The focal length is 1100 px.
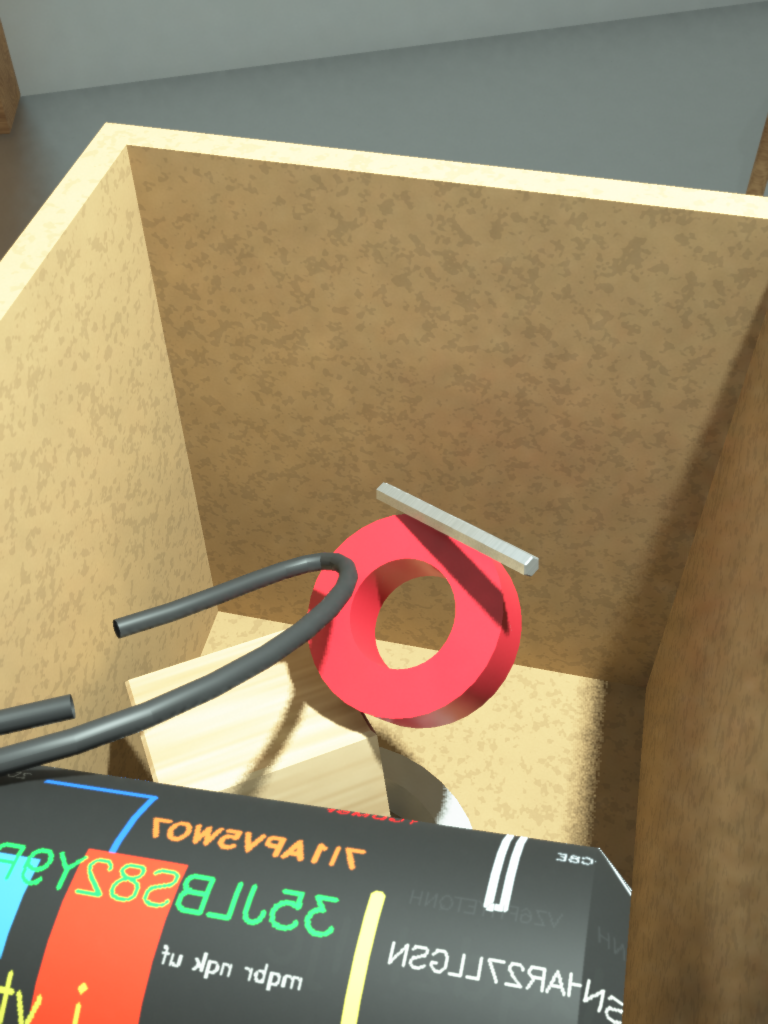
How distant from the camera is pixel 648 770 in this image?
1.284 ft

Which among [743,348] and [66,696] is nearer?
[66,696]

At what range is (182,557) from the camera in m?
0.409

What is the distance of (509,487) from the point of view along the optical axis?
37.2cm

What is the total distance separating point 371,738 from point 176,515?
127mm

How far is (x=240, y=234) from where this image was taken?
1.045 feet

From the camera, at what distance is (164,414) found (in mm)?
367

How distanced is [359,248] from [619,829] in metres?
0.230

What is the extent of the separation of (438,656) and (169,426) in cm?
13.3

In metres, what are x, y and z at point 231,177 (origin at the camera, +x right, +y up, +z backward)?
(-0.042, 0.093, -0.305)

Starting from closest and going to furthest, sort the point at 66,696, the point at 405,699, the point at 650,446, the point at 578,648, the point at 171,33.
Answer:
the point at 66,696 → the point at 405,699 → the point at 650,446 → the point at 578,648 → the point at 171,33

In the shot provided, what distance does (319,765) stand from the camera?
308mm

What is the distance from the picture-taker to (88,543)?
322mm

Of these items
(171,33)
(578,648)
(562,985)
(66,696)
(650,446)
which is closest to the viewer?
(562,985)

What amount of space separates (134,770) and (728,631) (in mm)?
220

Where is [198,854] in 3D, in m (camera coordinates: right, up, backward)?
(-0.030, -0.056, -0.180)

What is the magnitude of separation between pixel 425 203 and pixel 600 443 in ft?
0.323

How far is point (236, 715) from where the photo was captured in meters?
0.324

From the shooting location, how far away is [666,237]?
28.9 centimetres

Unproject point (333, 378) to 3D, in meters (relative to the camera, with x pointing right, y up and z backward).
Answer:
(-0.016, 0.043, -0.353)

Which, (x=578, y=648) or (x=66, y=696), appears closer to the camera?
(x=66, y=696)

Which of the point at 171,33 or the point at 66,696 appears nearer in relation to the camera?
the point at 66,696

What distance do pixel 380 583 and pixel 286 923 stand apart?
16.3 cm
